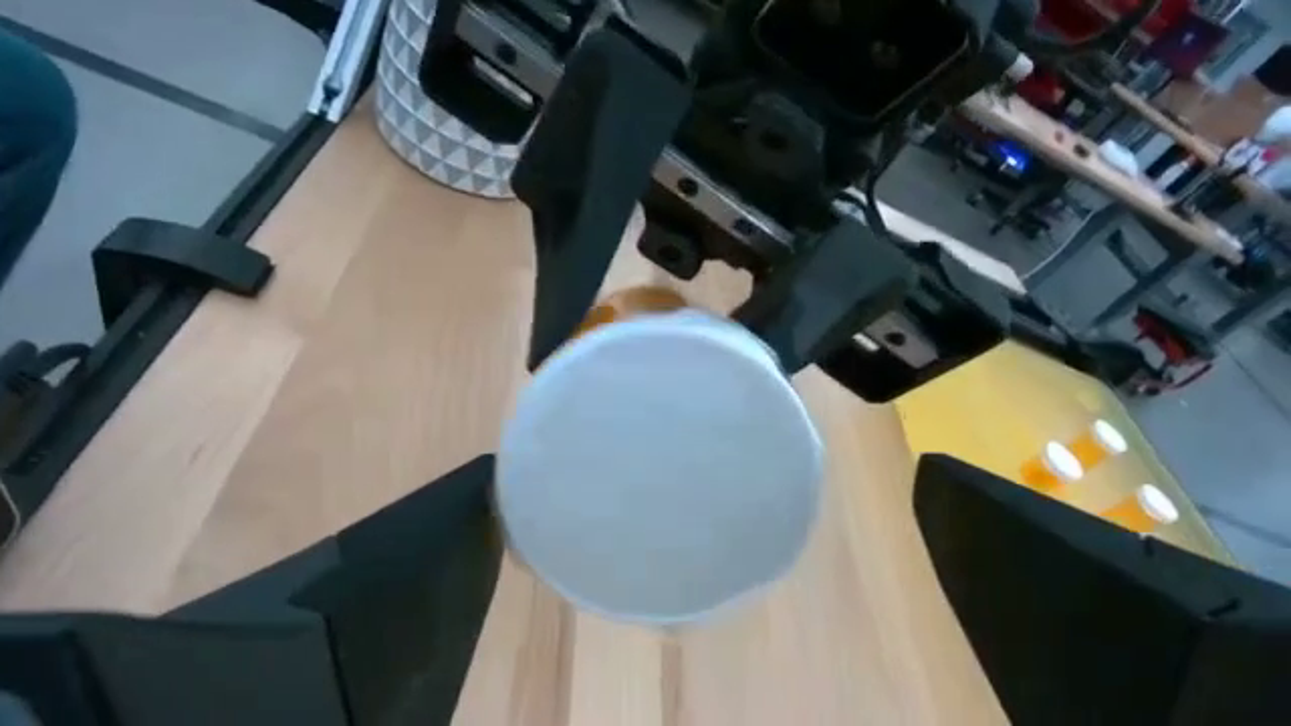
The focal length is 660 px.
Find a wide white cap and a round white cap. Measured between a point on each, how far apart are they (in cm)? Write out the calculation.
Wide white cap: pixel (1060, 460), depth ≈ 40.7 cm
Round white cap: pixel (660, 452), depth ≈ 9.1 cm
Difference across the image ≈ 26.1 cm
Depth difference = 40.7 − 9.1 = 31.6 cm
Straight-line distance = √(difference across the image² + depth difference²) = √(26.1² + 31.6²) = 41.0 cm
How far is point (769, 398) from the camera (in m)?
0.09
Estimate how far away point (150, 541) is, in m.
0.21
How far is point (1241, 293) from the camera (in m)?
3.25
